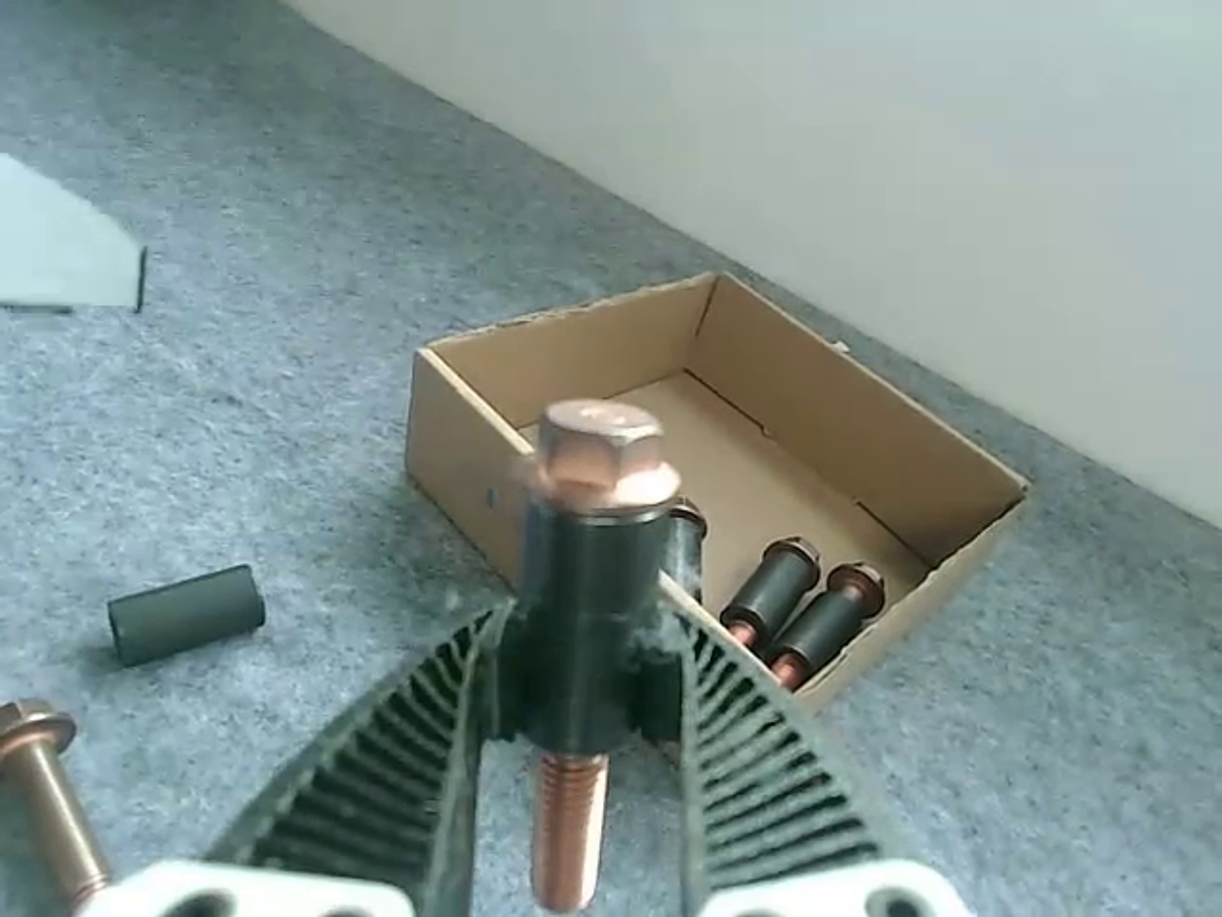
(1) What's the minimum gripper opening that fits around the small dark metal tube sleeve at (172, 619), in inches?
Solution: 0.7 in
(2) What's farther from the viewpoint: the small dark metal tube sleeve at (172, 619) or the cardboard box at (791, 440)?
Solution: the cardboard box
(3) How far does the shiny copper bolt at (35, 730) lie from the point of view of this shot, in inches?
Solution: 7.3 in
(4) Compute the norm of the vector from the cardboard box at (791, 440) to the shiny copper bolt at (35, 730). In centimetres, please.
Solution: 26.9 cm
